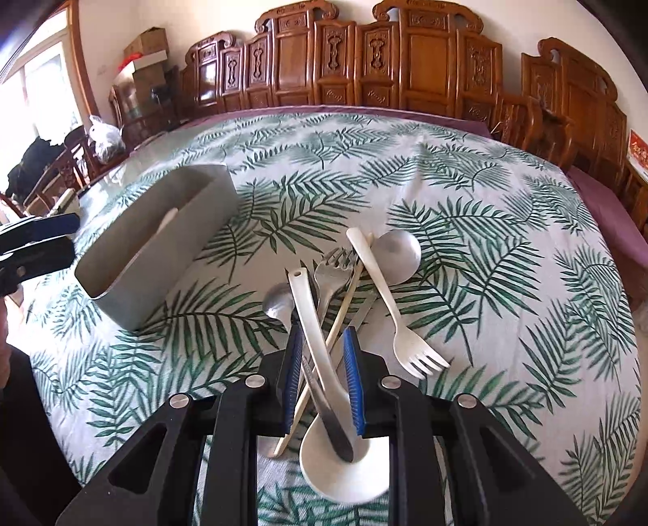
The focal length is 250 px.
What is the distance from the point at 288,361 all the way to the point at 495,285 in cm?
18.7

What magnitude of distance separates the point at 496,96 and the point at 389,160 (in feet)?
3.15

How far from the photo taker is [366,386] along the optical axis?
7.9 cm

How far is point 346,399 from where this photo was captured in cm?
13.1

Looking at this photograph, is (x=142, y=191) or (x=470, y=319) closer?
(x=470, y=319)

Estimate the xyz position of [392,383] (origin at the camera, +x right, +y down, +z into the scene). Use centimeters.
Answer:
(2.4, 3.7, 7.6)

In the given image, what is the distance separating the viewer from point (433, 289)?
18.5 centimetres

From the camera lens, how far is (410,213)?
0.25 meters

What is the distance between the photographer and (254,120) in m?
0.58

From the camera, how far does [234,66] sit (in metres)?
1.09

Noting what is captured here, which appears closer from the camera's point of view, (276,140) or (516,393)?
(516,393)

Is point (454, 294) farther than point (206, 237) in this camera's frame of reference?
No

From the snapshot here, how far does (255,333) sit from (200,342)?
0.155 feet

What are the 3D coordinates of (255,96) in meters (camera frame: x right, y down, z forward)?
(-0.402, -1.060, 1.179)

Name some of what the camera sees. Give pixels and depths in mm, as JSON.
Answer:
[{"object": "metal fork", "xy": [333, 271], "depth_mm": 187}, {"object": "single chopstick", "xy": [346, 300], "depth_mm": 179}, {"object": "smaller metal spoon", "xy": [278, 304], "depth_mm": 187}, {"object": "dark-bladed knife", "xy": [324, 400], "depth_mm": 130}, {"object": "white ladle spoon", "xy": [319, 364], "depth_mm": 139}, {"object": "large metal spoon", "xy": [399, 252], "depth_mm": 194}]

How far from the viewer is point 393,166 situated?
1.044ft

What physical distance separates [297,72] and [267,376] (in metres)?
1.45

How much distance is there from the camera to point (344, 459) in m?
0.11
